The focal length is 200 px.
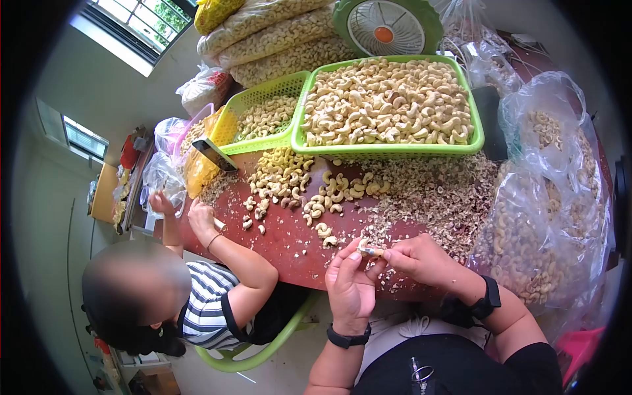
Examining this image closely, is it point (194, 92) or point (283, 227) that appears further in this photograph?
point (194, 92)

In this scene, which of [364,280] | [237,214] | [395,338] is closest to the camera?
[364,280]

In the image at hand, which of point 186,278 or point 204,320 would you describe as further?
point 186,278

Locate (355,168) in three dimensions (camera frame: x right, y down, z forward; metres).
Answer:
(0.070, -0.079, 0.408)

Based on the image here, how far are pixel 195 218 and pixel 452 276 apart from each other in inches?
17.89

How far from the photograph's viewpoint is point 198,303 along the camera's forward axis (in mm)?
333

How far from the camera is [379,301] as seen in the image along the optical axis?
0.409m

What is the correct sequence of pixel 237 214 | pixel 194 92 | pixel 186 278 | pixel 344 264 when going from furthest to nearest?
pixel 194 92 → pixel 237 214 → pixel 186 278 → pixel 344 264

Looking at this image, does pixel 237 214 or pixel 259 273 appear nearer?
pixel 259 273

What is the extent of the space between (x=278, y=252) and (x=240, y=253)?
3.51 inches

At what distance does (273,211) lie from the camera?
457 mm

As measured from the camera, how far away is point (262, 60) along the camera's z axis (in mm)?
498

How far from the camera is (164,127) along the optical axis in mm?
746

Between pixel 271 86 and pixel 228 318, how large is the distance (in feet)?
2.047

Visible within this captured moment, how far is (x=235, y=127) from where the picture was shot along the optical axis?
0.606m

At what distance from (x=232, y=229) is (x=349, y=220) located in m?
0.319

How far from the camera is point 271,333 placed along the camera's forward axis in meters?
0.510

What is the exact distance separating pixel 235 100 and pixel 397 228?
646 millimetres

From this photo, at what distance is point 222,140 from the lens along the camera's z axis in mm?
576

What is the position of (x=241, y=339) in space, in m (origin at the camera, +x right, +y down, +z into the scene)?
(-0.173, 0.287, 0.345)

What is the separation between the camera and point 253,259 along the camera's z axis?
0.368 meters

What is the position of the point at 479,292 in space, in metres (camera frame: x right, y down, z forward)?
(0.217, 0.117, 0.196)

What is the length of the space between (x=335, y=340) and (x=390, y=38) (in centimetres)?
59.9
